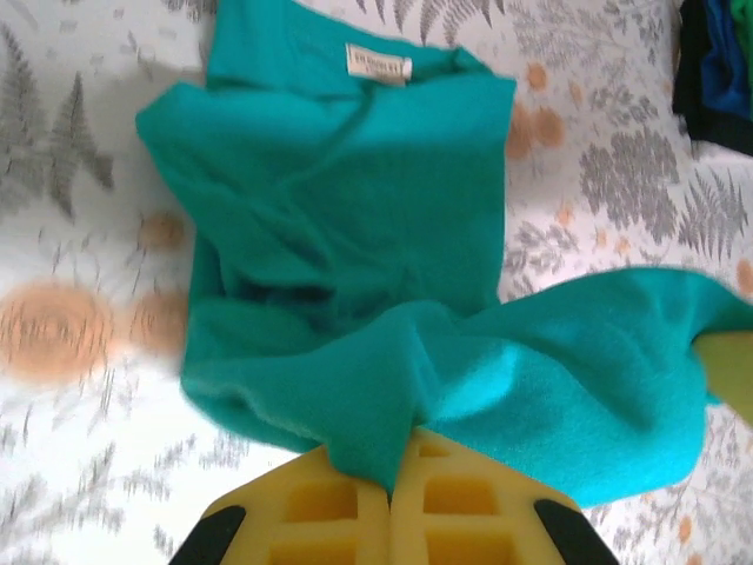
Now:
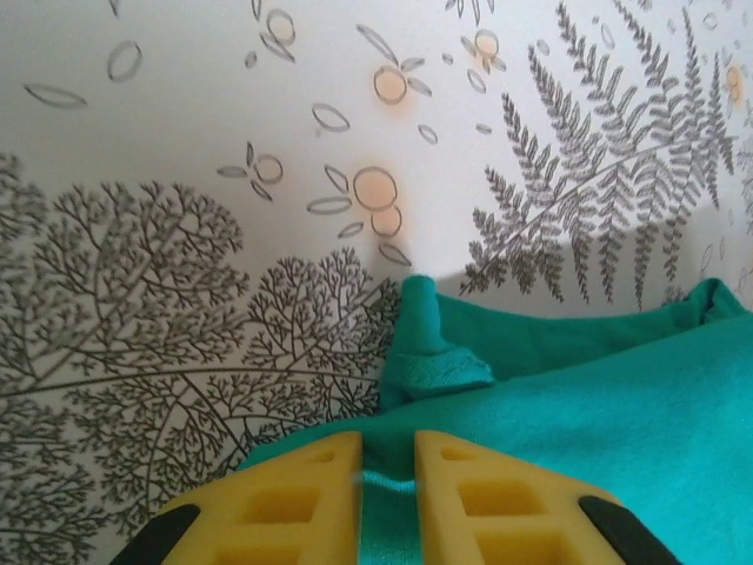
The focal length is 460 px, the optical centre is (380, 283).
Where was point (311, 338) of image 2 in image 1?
out of view
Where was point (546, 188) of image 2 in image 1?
out of view
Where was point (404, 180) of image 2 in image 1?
out of view
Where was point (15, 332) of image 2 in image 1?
out of view
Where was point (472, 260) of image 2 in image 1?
out of view
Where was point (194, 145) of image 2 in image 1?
out of view
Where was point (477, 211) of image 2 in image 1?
out of view
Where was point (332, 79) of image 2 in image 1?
out of view
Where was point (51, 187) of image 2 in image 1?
out of view
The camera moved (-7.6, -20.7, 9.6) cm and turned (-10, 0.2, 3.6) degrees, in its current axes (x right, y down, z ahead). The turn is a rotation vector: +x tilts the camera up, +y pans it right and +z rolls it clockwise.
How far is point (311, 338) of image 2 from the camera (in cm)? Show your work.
In image 1: out of view, so can't triangulate
Estimated depth ~ 9.7 cm
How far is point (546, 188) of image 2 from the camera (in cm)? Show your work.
In image 1: out of view, so can't triangulate
Estimated depth ~ 13.3 cm
